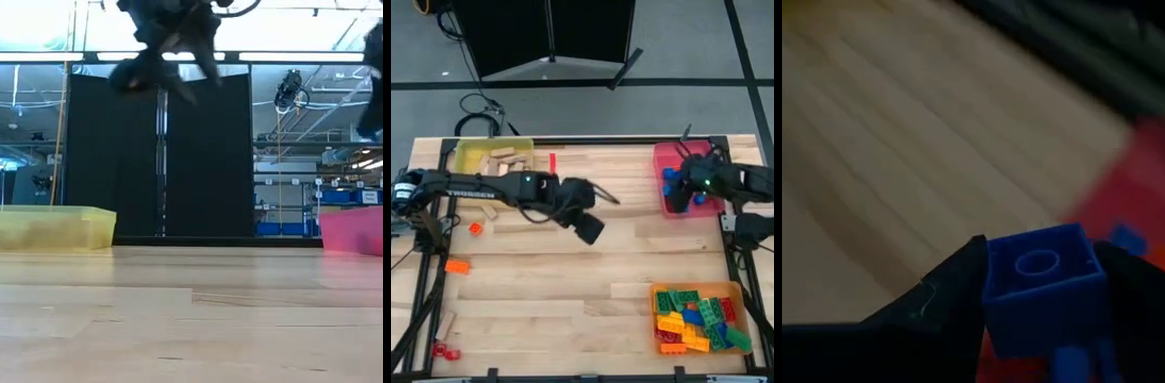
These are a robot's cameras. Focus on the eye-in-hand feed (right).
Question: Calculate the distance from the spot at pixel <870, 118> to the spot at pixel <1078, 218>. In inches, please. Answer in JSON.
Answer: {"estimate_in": 8.9}

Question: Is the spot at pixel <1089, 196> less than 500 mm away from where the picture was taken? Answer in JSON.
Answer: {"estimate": true}

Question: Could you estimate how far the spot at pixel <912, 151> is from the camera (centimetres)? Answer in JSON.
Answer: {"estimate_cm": 33.9}

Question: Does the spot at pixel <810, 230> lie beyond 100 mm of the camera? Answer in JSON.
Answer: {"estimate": true}

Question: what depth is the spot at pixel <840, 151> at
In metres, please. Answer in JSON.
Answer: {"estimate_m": 0.342}

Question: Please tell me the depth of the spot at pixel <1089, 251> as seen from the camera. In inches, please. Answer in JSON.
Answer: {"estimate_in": 3.7}

